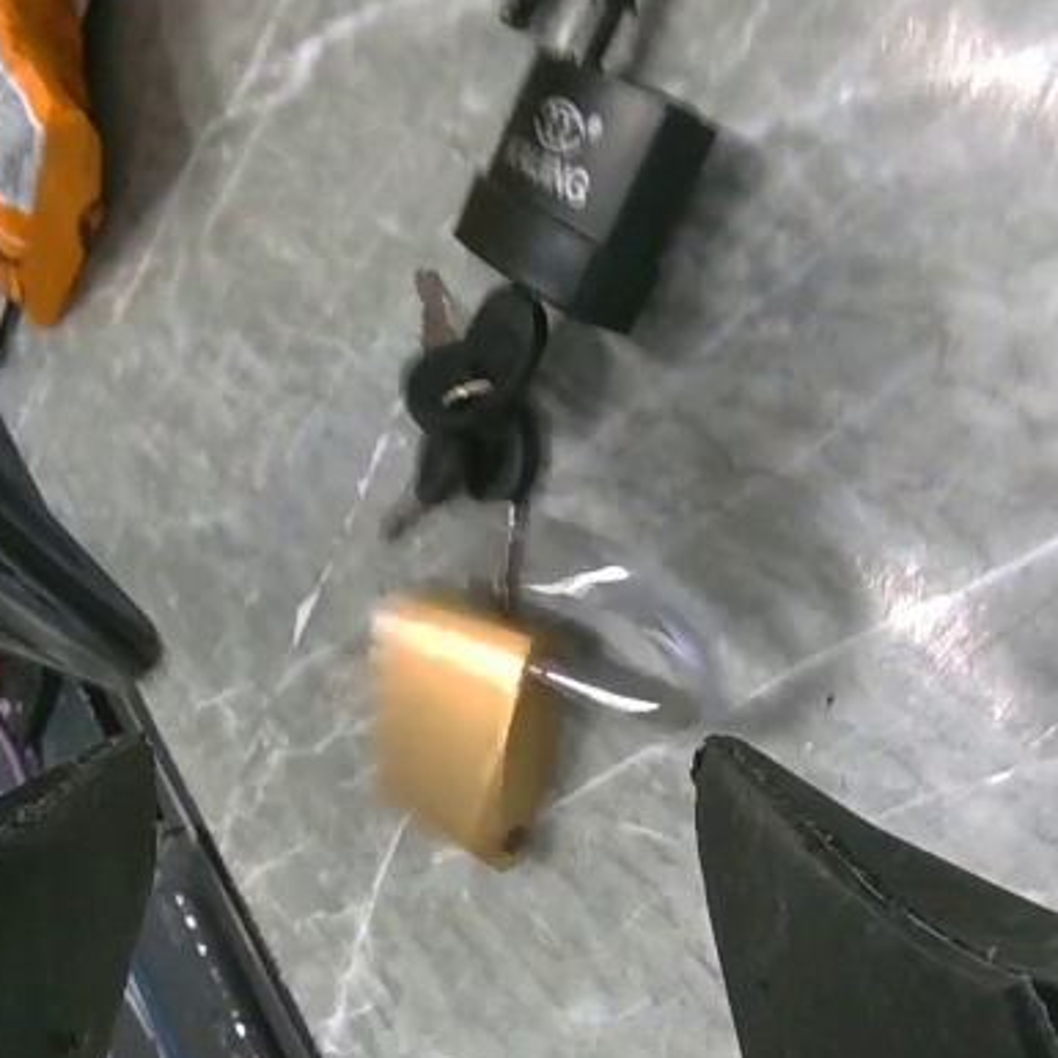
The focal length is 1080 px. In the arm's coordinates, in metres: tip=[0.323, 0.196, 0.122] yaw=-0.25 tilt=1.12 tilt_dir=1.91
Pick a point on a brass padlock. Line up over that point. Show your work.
Brass padlock: pixel (463, 702)
Going straight down, the gripper lands at: (847, 706)
Offset right in the image ≈ -0.097 m
Offset up in the image ≈ -0.005 m
Image right, in the arm's axes = (cos(yaw), sin(yaw)) = (cos(-0.25), sin(-0.25)) = (0.969, -0.247)
Image up, in the arm's axes = (-sin(yaw), cos(yaw)) = (0.247, 0.969)
Move = offset right · image right + offset up · image up = -0.097 · (0.969, -0.247) + (-0.005) · (0.247, 0.969) = (-0.095, 0.019) m
Target = tip + move = (0.323, 0.196) + (-0.095, 0.019) = (0.228, 0.215) m
Distance to move = √((-0.095)² + 0.019²) = 0.097 m
Lined up to begin with (within 0.02 m)? 0.097 ≥ 0.02, so no
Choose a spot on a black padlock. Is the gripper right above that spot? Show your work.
Black padlock: pixel (572, 212)
Going straight down, the gripper lands at: (847, 706)
Offset right in the image ≈ -0.049 m
Offset up in the image ≈ 0.105 m
Image right, in the arm's axes = (cos(yaw), sin(yaw)) = (cos(-0.25), sin(-0.25)) = (0.969, -0.247)
Image up, in the arm's axes = (-sin(yaw), cos(yaw)) = (0.247, 0.969)
Move = offset right · image right + offset up · image up = -0.049 · (0.969, -0.247) + 0.105 · (0.247, 0.969) = (-0.022, 0.114) m
Target = tip + move = (0.323, 0.196) + (-0.022, 0.114) = (0.301, 0.310) m
Distance to move = √((-0.022)² + 0.114²) = 0.116 m
Lined up (within 0.02 m)? 0.116 ≥ 0.02, so no
